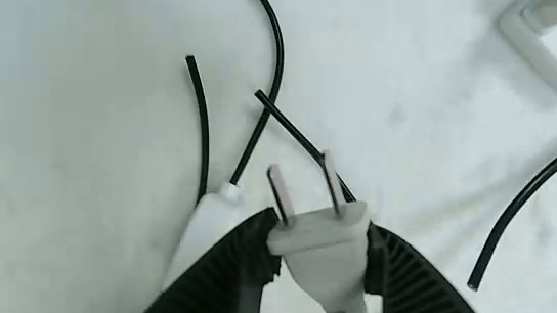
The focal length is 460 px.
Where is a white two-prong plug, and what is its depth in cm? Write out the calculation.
Pixel: (322, 243)
Opposite edges: (282, 255), (366, 253)
Span in the image = √((366 - 282)² + (255 - 253)²) = 84 px
Actual span ≈ 2.2 cm
Depth = focal length · actual span / span in the image = 460 · 2.2 / 84 = 12.0 cm
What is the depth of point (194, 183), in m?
0.239
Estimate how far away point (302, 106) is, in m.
0.229
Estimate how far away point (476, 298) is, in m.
0.231
